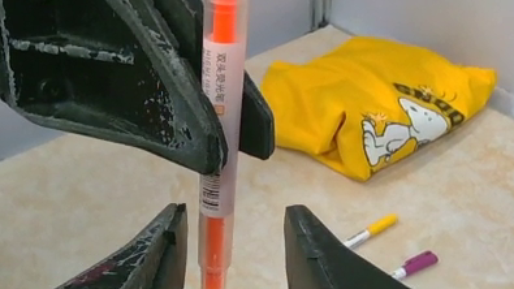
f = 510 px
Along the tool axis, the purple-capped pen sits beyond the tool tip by 171 mm.
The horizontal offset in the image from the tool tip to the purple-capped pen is 191 mm to the right.
